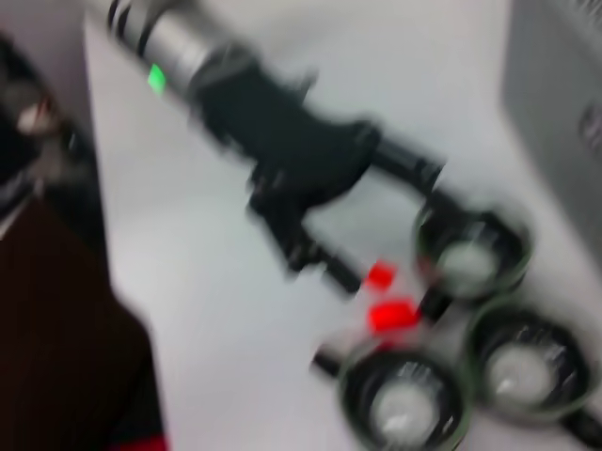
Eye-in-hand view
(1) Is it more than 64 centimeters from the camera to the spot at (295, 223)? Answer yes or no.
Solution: no
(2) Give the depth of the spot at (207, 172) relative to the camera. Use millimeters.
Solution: It's roughly 492 millimeters from the lens.
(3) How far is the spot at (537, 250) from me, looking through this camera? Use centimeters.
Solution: Around 40.6 centimeters.
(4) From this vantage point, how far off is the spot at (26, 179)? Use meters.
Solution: The spot at (26, 179) sits about 0.760 meters away.
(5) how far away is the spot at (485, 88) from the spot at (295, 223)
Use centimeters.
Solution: Looks like 27.6 centimeters.
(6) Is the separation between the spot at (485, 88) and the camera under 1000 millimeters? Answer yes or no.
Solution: yes
